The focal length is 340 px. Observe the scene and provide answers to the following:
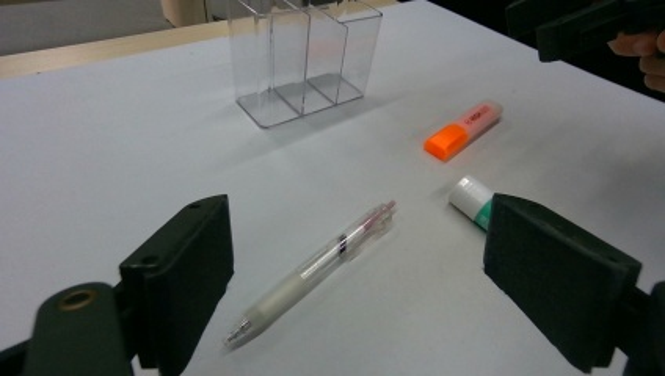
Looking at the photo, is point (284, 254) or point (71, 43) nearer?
point (284, 254)

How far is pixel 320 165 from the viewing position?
291 millimetres

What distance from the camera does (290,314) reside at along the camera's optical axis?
7.82 inches

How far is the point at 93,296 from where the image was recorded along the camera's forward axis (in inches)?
2.39

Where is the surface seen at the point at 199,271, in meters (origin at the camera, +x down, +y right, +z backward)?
(0.019, -0.030, -0.076)

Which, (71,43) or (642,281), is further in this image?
(71,43)

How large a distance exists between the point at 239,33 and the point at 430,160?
19.9 cm

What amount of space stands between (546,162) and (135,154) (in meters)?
0.38

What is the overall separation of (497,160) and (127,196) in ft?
1.04

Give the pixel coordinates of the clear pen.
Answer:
(317, 271)

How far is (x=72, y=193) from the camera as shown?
23.8 cm

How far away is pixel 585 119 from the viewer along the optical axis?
0.40 m

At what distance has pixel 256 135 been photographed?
0.31 m

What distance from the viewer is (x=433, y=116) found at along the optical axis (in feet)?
1.20

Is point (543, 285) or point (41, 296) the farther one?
point (41, 296)

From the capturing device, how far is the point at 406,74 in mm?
426

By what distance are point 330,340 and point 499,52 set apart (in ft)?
1.67

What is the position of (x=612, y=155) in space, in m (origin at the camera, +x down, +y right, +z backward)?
(-0.034, 0.296, -0.357)
